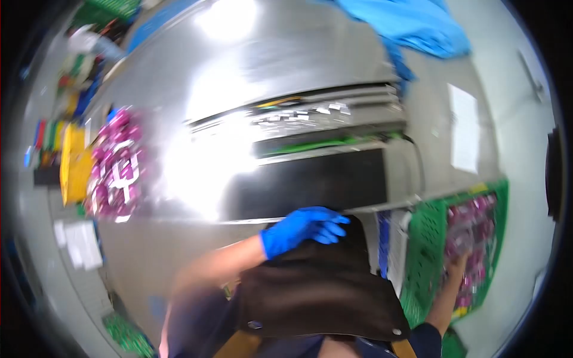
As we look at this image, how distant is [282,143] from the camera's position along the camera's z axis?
374 millimetres

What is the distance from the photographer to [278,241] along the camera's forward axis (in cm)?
31.4

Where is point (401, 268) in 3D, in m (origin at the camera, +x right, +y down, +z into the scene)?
(0.578, 0.447, 0.652)

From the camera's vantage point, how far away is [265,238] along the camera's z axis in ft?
1.024

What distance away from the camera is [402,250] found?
651mm

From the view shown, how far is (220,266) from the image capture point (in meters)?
0.295

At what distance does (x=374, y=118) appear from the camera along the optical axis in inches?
12.12

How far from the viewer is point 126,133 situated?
1.936 ft

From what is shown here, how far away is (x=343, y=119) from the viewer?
32.1cm

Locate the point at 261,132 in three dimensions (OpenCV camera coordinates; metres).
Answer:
(-0.039, -0.088, 0.371)

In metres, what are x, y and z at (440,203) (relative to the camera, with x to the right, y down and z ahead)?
(0.453, 0.080, 0.366)

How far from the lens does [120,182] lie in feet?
1.907
